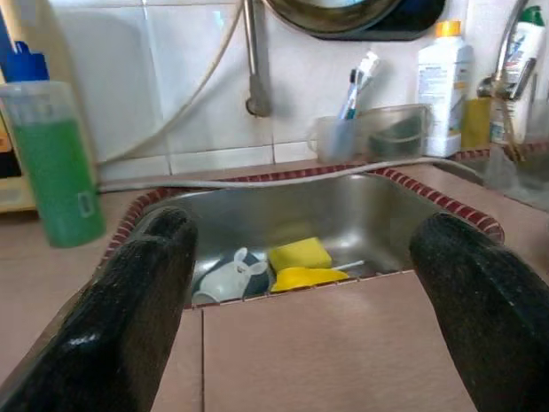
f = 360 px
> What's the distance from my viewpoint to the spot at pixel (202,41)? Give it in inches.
22.8 in
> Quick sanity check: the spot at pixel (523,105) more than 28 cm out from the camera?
Yep
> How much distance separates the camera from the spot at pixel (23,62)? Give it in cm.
34.1 cm
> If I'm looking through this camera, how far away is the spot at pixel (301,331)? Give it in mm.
244 mm
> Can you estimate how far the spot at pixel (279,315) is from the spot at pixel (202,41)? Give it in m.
0.486 m
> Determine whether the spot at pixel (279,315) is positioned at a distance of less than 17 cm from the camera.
Nope
